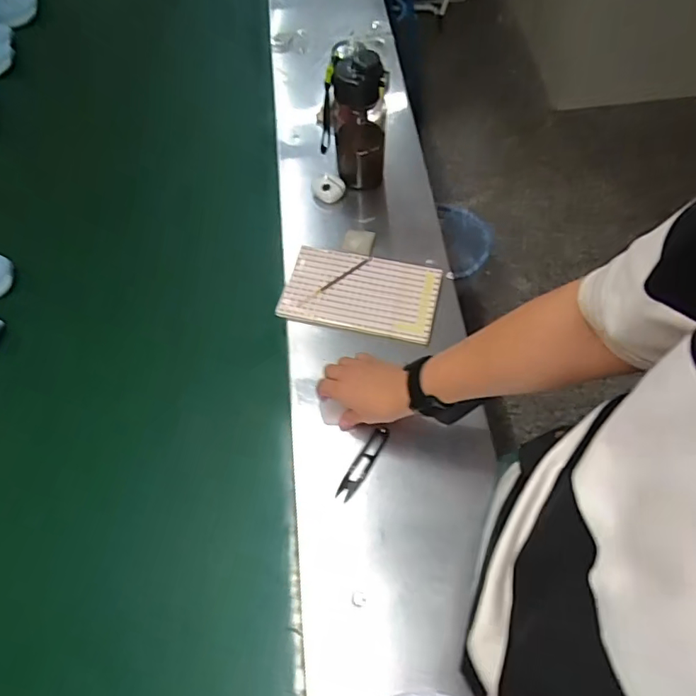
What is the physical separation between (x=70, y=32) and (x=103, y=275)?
2.295 ft

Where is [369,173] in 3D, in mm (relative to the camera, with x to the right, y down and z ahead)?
(34, -275, 833)

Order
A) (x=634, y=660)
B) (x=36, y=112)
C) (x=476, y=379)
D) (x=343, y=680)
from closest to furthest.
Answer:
(x=634, y=660)
(x=476, y=379)
(x=343, y=680)
(x=36, y=112)

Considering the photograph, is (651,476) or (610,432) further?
(610,432)

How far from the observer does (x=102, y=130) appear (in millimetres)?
971

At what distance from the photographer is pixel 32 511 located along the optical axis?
777 mm

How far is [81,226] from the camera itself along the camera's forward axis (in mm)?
869

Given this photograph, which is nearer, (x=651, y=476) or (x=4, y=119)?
(x=651, y=476)

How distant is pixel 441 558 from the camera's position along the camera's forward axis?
59.4 centimetres

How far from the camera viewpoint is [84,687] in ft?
2.334

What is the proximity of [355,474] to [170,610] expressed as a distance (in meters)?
0.391

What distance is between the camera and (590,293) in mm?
372

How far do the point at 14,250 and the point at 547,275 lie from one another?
55.84 inches

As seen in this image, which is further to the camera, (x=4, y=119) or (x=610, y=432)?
(x=4, y=119)

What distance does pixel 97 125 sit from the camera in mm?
979

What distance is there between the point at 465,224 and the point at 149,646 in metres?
1.186

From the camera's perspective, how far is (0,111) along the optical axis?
1.016 m

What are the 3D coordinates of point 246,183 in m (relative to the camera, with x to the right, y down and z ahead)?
(-0.168, -0.272, 0.870)

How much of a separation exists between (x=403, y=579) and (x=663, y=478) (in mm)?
405

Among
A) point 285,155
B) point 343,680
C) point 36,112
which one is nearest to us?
point 343,680

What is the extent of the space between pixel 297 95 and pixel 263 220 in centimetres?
40.2

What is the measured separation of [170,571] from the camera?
808 millimetres

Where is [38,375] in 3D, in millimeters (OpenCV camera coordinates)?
(-465, 41, 794)
